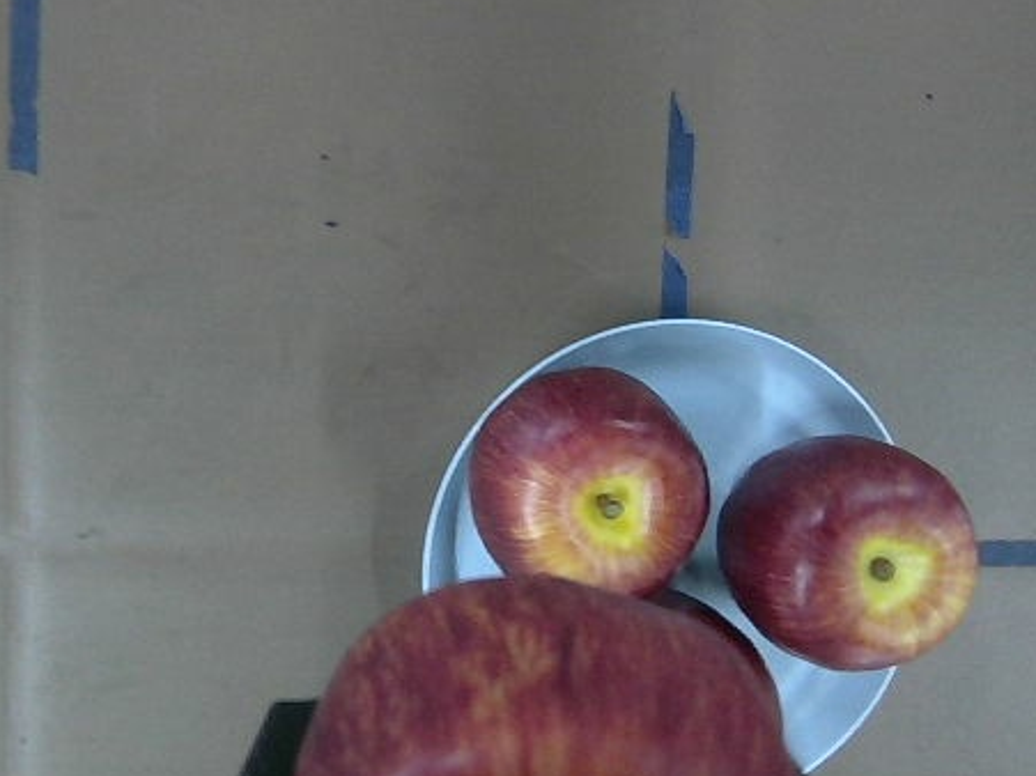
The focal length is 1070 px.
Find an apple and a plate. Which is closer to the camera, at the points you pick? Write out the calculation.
Apple: pixel (531, 745), depth ≈ 11.2 cm
Plate: pixel (747, 391), depth ≈ 39.3 cm
Depths: 11.2 < 39.3
Closer: apple
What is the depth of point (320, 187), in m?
0.38
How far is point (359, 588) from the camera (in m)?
0.39
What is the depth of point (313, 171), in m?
0.38
